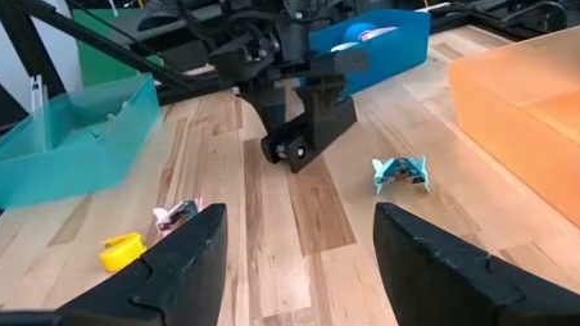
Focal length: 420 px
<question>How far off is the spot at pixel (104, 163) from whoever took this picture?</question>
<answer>19.0in</answer>
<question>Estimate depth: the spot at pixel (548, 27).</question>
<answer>23.5in</answer>
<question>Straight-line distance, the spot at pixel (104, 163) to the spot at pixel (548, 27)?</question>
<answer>24.7in</answer>
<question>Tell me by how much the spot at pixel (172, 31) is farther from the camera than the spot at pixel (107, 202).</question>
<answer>24.2in</answer>
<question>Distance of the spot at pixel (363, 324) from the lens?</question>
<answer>10.5in</answer>
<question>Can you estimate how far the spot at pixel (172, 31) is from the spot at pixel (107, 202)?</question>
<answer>29.1in</answer>
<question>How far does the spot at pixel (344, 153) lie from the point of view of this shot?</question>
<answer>17.7in</answer>
